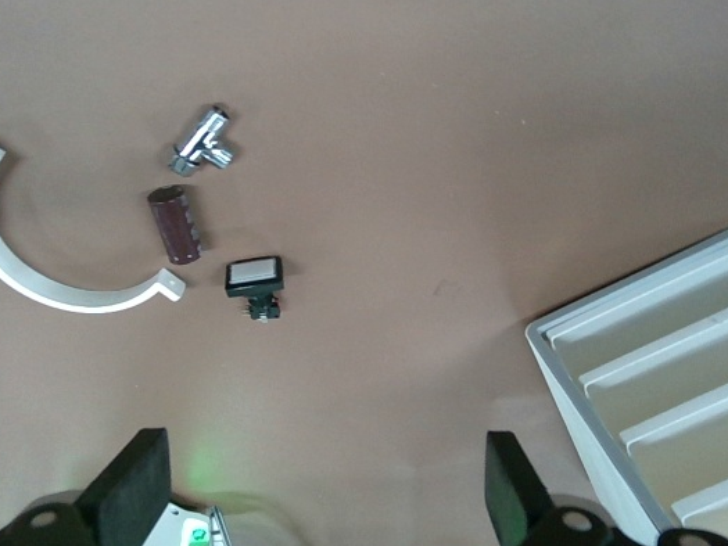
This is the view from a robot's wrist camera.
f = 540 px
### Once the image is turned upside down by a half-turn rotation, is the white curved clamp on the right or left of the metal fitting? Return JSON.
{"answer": "right"}

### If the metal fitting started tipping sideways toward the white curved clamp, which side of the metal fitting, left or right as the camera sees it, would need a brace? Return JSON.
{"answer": "left"}

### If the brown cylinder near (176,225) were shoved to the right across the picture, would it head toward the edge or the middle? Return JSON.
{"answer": "the middle"}

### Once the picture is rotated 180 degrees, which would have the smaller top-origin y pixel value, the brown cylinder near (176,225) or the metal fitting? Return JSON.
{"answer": "the brown cylinder"}

